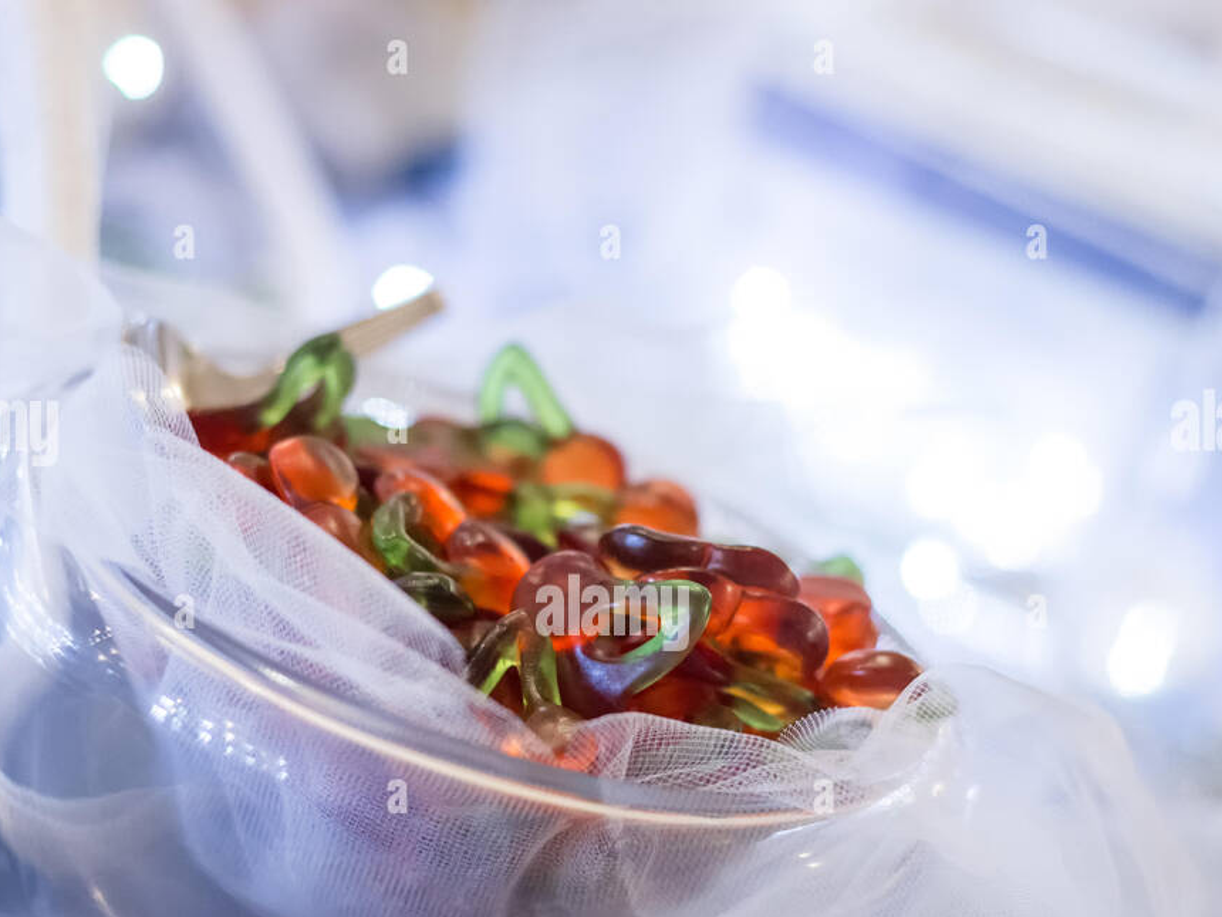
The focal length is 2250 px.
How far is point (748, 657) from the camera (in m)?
0.312
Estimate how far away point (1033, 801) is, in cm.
31.3
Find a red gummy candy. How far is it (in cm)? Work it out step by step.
Location: (694, 553)
Opposite edges: (600, 540), (797, 577)
Span in the image = sqrt((797 - 600)^2 + (577 - 540)^2) = 200 px
Physical span: about 2.8 cm
Distance from the camera = focal length * physical span / span in the image = 2250 * 2.8 / 200 = 31.5 cm
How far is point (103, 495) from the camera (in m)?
0.283
